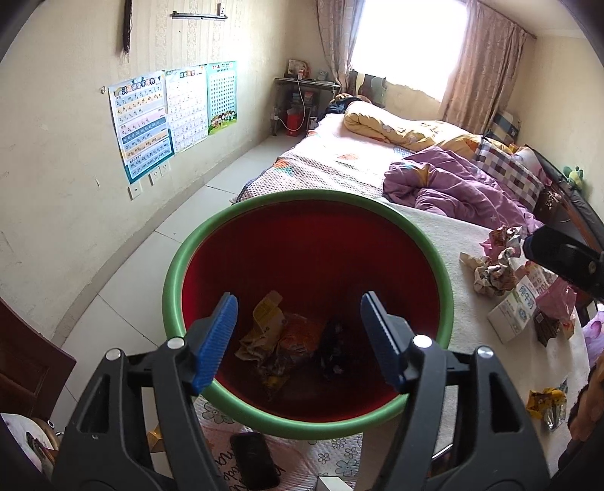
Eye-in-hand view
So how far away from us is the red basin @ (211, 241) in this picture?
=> Close to 8.3 in.
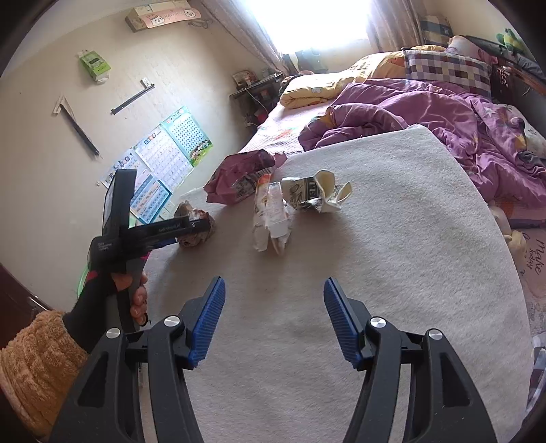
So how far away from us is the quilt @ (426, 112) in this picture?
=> Close to 24.7 in.
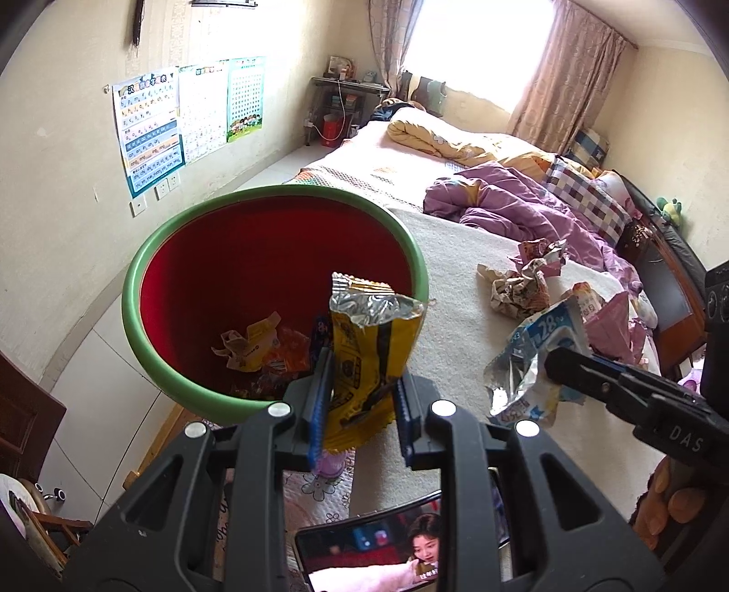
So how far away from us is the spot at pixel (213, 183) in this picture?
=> Close to 62.2 in.
